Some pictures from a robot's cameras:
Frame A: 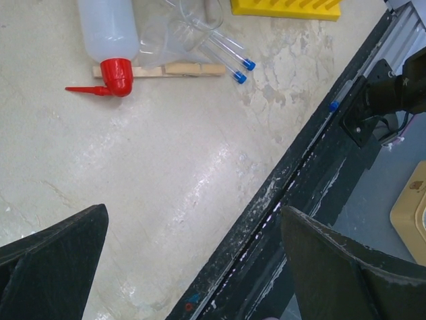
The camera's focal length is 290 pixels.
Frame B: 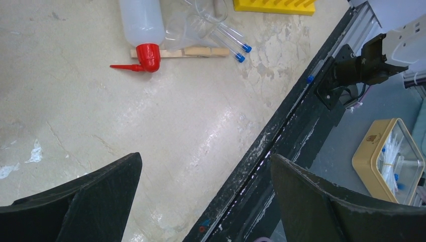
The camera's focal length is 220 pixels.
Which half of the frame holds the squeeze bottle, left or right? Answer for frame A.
left

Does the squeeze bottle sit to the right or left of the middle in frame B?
left

